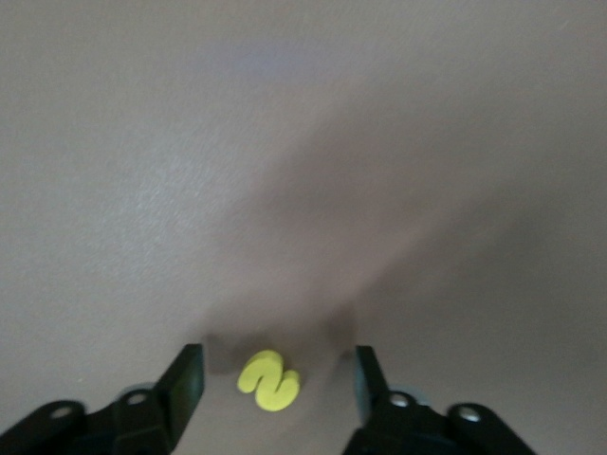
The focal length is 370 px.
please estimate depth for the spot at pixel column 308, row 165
15.5 centimeters

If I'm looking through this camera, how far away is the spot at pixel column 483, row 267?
15.8 centimeters

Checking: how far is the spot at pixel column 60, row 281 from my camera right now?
16.2 centimeters

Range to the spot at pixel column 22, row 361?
16.6 centimeters

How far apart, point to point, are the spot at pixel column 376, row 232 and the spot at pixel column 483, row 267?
4.9 centimeters

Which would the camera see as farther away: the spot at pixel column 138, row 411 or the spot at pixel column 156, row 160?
the spot at pixel column 156, row 160

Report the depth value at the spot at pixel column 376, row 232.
15.7 centimeters

